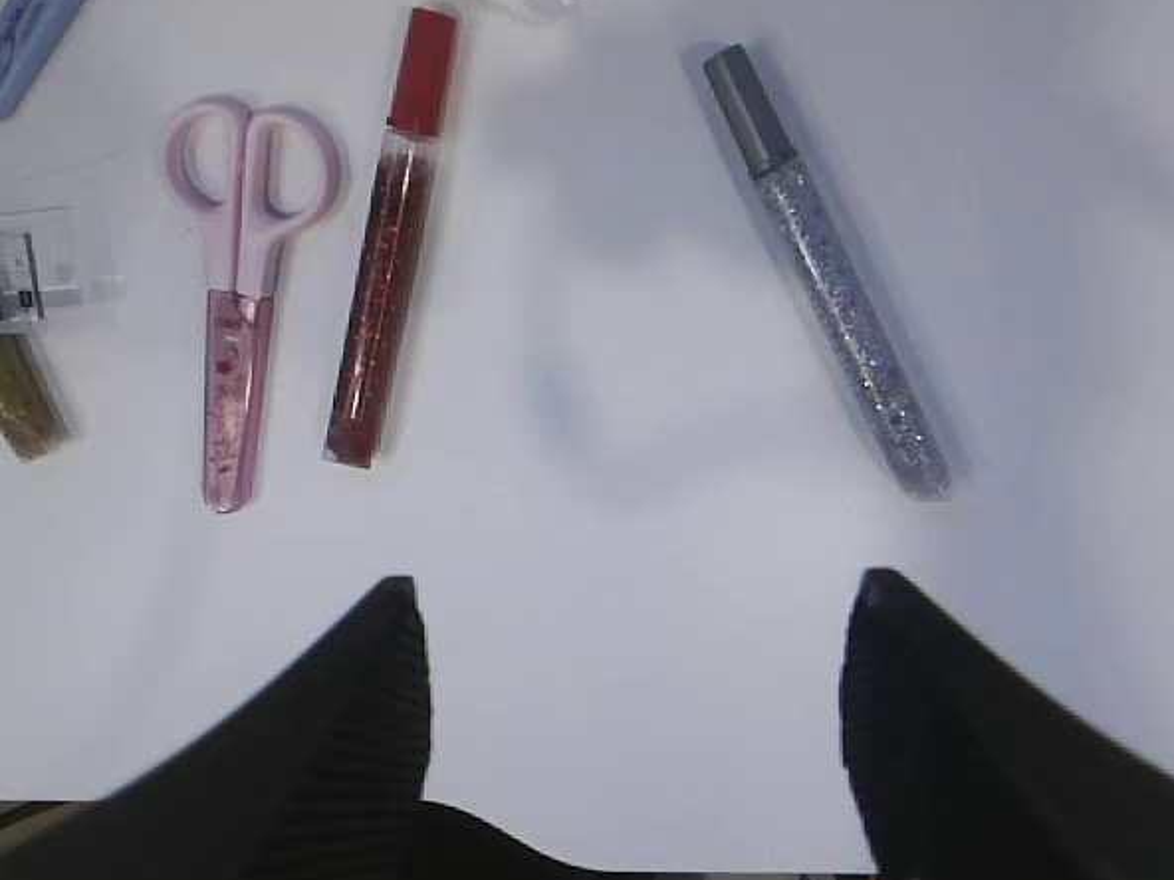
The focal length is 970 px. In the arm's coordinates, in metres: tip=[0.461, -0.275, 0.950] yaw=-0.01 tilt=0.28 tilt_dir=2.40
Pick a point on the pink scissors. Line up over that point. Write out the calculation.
Pink scissors: pixel (240, 296)
Going straight down, the gripper lands at: (735, 356)
Offset right in the image: about -0.145 m
Offset up in the image: about 0.014 m
Image right, in the arm's axes = (cos(yaw), sin(yaw)) = (cos(-0.01), sin(-0.01)) = (1.000, -0.010)
Image up, in the arm's axes = (-sin(yaw), cos(yaw)) = (0.010, 1.000)
Move = offset right * image right + offset up * image up = -0.145 * (1.000, -0.010) + 0.014 * (0.010, 1.000) = (-0.145, 0.015) m
Target = tip + move = (0.461, -0.275) + (-0.145, 0.015) = (0.316, -0.260) m
Distance to move = sqrt((-0.145)^2 + 0.015^2) = 0.146 m
Lined up before the move (within 0.02 m)? 0.146 >= 0.02, so no
